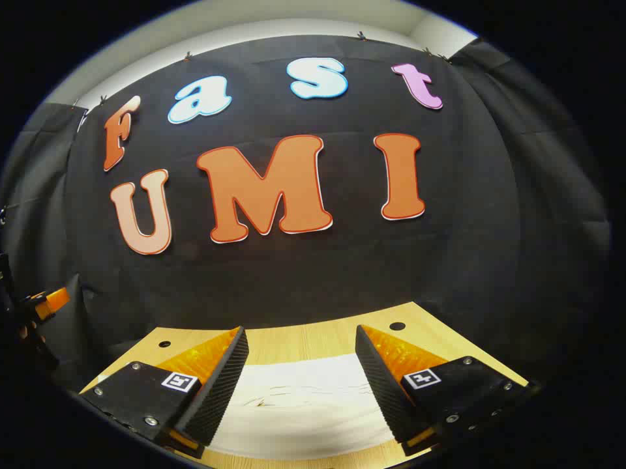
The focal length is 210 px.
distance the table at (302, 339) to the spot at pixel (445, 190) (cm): 74.4
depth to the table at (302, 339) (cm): 57.7
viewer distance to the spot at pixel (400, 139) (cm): 54.9
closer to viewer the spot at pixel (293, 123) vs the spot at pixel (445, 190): spot at pixel (293, 123)
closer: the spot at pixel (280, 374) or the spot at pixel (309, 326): spot at pixel (280, 374)
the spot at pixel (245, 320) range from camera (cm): 62.4
